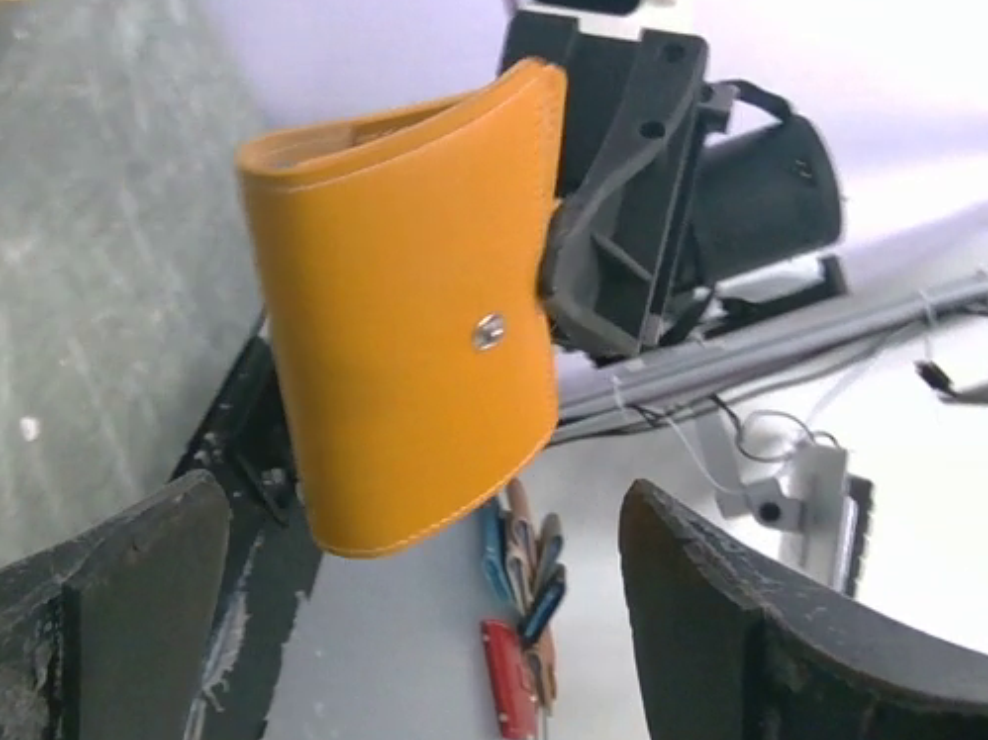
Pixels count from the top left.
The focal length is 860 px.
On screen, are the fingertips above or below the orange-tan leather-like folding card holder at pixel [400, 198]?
In the picture, the fingertips are below the orange-tan leather-like folding card holder at pixel [400, 198].

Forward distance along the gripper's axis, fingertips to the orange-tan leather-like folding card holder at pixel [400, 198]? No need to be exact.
I'd say 5 cm.

